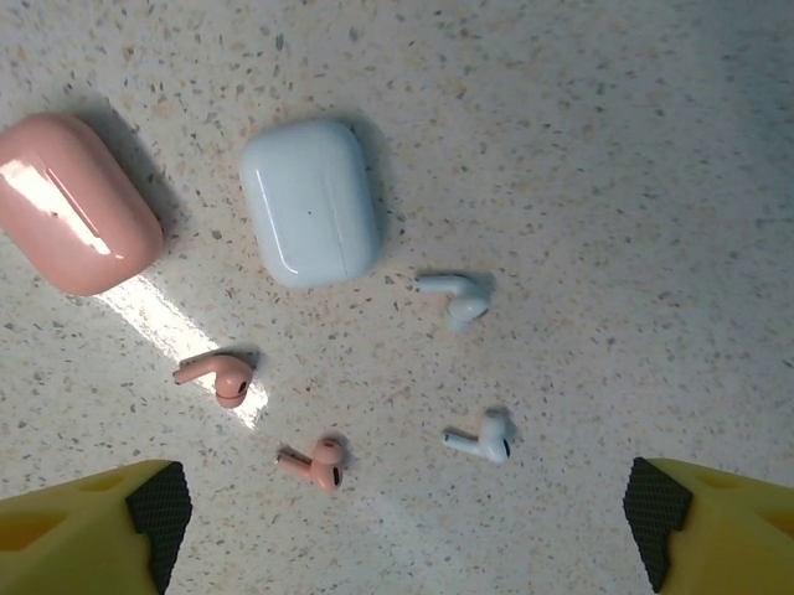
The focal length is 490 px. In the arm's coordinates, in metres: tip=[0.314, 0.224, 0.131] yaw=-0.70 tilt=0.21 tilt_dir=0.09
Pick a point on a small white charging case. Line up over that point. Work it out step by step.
Small white charging case: at (302, 170)
Spot straight below the gripper: (361, 300)
Error right in the image ≈ -0.020 m
Error up in the image ≈ 0.055 m
Image right, in the arm's axes = (cos(yaw), sin(yaw)) = (cos(-0.70), sin(-0.70)) = (0.765, -0.644)
Image up, in the arm's axes = (-sin(yaw), cos(yaw)) = (0.644, 0.765)
Move = error right * image right + error up * image up = -0.020 * (0.765, -0.644) + 0.055 * (0.644, 0.765) = (0.020, 0.055) m
Goal = tip + move = (0.314, 0.224) + (0.020, 0.055) = (0.334, 0.279) m
Length of the move = sqrt(0.020^2 + 0.055^2) = 0.059 m
Lined up already (within 0.02 m)? 0.059 >= 0.02, so no
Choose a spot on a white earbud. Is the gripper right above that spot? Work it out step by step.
White earbud: at (491, 446)
Spot straight below the gripper: (361, 300)
Error right in the image ≈ 0.056 m
Error up in the image ≈ -0.070 m
Image right, in the arm's axes = (cos(yaw), sin(yaw)) = (cos(-0.70), sin(-0.70)) = (0.765, -0.644)
Image up, in the arm's axes = (-sin(yaw), cos(yaw)) = (0.644, 0.765)
Move = error right * image right + error up * image up = 0.056 * (0.765, -0.644) + (-0.070) * (0.644, 0.765) = (-0.002, -0.090) m
Goal = tip + move = (0.314, 0.224) + (-0.002, -0.090) = (0.312, 0.134) m
Length of the move = sqrt((-0.002)^2 + (-0.090)^2) = 0.090 m
Lined up (within 0.02 m)? 0.090 >= 0.02, so no
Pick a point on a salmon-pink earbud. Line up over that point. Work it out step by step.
Salmon-pink earbud: at (320, 470)
Spot straight below the gripper: (361, 300)
Error right in the image ≈ -0.022 m
Error up in the image ≈ -0.076 m
Image right, in the arm's axes = (cos(yaw), sin(yaw)) = (cos(-0.70), sin(-0.70)) = (0.765, -0.644)
Image up, in the arm's axes = (-sin(yaw), cos(yaw)) = (0.644, 0.765)
Move = error right * image right + error up * image up = -0.022 * (0.765, -0.644) + (-0.076) * (0.644, 0.765) = (-0.066, -0.044) m
Goal = tip + move = (0.314, 0.224) + (-0.066, -0.044) = (0.248, 0.180) m
Length of the move = sqrt((-0.066)^2 + (-0.044)^2) = 0.079 m
Lined up already (within 0.02 m)? 0.079 >= 0.02, so no
